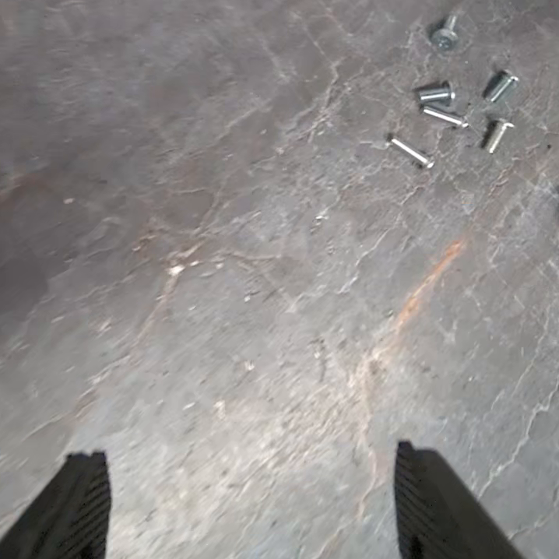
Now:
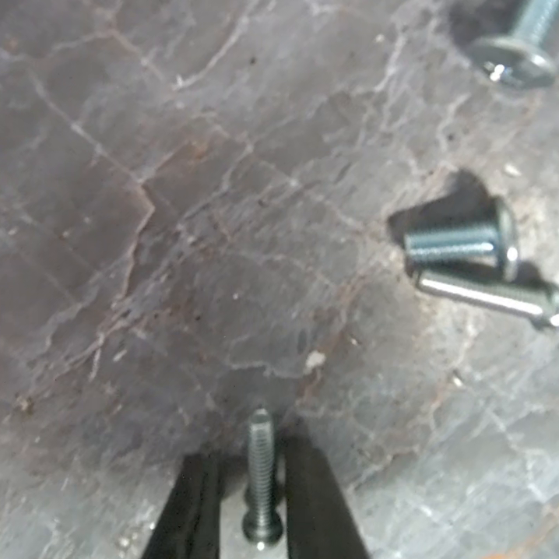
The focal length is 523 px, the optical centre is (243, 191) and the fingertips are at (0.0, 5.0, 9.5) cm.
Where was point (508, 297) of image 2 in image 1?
[450, 117]
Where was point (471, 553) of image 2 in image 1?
[447, 238]
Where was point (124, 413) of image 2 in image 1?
[320, 159]
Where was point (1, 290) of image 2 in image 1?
[281, 100]
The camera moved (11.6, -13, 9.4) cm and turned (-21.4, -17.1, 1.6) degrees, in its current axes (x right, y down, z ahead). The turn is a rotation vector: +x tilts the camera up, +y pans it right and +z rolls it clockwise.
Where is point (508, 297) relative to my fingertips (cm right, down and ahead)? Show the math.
Match in image 1: (450, 117)
Lens distortion: small
Corrected for the turn = (450, 117) rotated by (21.4, 17.1, -1.6) degrees = (713, -160)
Shift in y = -160 - 297 = -457 px
Pixels from centre = -160 - 191 = -351 px
Depth = (focal length × move down - pixels from centre × move ahead) / shift = (523 × (-13) - (-351) × 9.4) / (-457) = (-6799 - (-3299.4)) / (-457) = -3499.6 / (-457) = 7.7 cm
Right of the camera = (x - centre x) × depth / focal length = (508 - 243) × 7.7 / 523 = 3.9 cm
Down from the camera = (y - centre y) × depth / focal length = (297 - 191) × 7.7 / 523 = 1.6 cm
From the fingertips = (right, down, depth) - fingertips = (3.9, 1.6, 7.7) - (0.0, 5.0, 9.5) = (3.9, -3.4, -1.8) cm
Between the fingers? no
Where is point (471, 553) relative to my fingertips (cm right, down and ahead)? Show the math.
Match in image 1: (447, 238)
Lens distortion: small
Corrected for the turn = (447, 238) rotated by (21.4, 17.1, -1.6) degrees = (673, 16)
Shift in y = 16 - 553 = -537 px
Pixels from centre = 16 - 191 = -175 px
Depth = (focal length × move down - pixels from centre × move ahead) / shift = (523 × (-13) - (-175) × 9.4) / (-537) = (-6799 - (-1645)) / (-537) = -5154 / (-537) = 9.6 cm
Right of the camera ≈ 4.2 cm
Down from the camera ≈ 6.2 cm
From the fingertips = (right, down, depth) - fingertips = (4.2, 6.2, 9.6) - (0.0, 5.0, 9.5) = (4.2, 1.2, 0.1) cm
Between the fingers? maybe
